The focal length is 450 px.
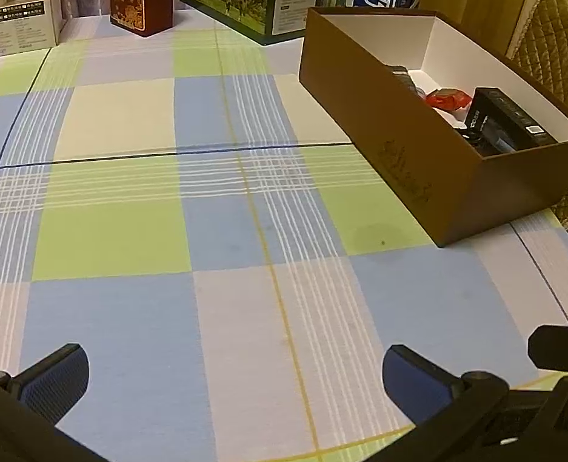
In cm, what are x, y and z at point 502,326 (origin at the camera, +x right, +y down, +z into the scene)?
(21.1, 8.9, 39.0)

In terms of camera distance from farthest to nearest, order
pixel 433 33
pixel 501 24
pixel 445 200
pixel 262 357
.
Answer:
pixel 501 24, pixel 433 33, pixel 445 200, pixel 262 357

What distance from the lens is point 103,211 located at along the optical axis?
42.6 cm

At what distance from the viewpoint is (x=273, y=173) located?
1.636 feet

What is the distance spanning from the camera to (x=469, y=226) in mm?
443

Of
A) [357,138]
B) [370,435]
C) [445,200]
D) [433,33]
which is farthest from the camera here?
[433,33]

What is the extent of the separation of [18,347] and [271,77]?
0.503 m

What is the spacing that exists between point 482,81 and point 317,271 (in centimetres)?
42.6

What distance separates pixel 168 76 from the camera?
0.617 meters

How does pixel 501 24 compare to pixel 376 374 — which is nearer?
pixel 376 374

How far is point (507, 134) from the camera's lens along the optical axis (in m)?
0.522

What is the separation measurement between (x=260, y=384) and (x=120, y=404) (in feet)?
0.347

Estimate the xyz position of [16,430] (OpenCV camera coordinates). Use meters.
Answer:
(-0.047, 0.036, 0.064)

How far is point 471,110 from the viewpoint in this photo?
1.861 feet

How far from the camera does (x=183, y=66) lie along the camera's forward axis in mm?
639

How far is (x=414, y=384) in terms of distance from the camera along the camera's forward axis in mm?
112

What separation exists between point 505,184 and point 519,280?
103mm

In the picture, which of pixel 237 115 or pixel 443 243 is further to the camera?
pixel 237 115

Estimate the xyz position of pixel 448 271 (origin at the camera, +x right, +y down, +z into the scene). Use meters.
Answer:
(0.164, 0.039, 0.429)

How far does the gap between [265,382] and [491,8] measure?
1.081 m

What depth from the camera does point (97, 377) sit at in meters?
0.307

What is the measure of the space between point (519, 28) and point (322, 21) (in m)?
0.798

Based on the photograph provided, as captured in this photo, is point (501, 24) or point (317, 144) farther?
point (501, 24)
